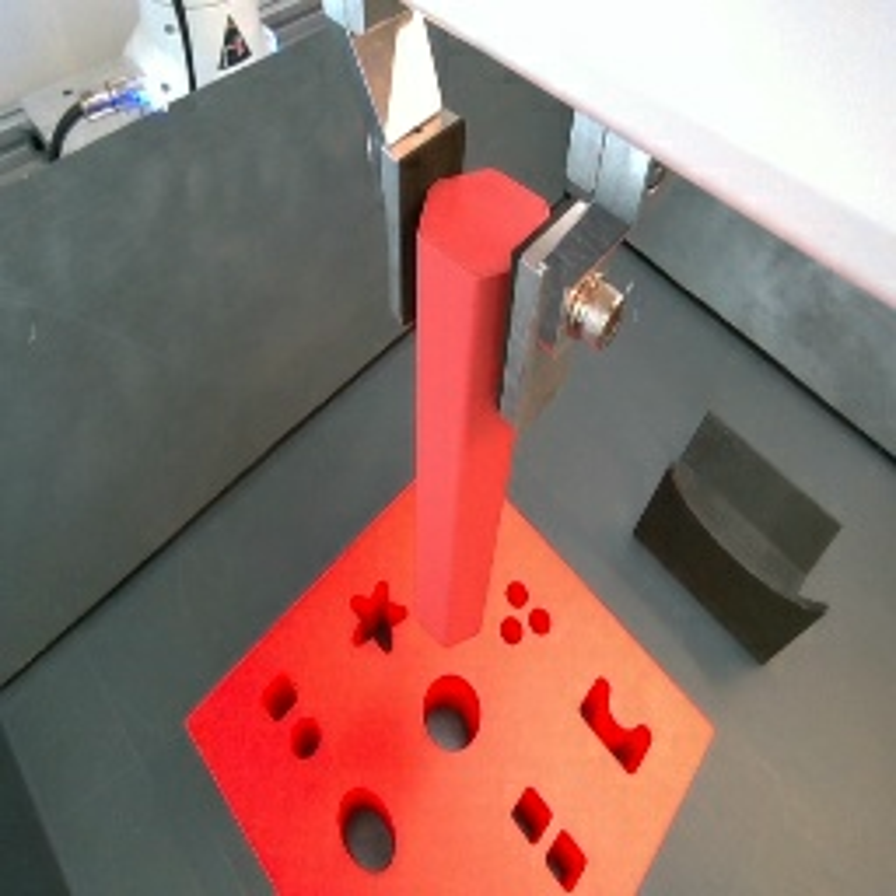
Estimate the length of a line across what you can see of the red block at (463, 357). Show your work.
True size ≈ 15.2 cm
Edges: (424, 625), (491, 171)
Size in the image = √((491 - 424)² + (625 - 171)²) = 459 px
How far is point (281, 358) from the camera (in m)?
0.46
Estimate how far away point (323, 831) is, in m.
0.30
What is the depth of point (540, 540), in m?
0.39
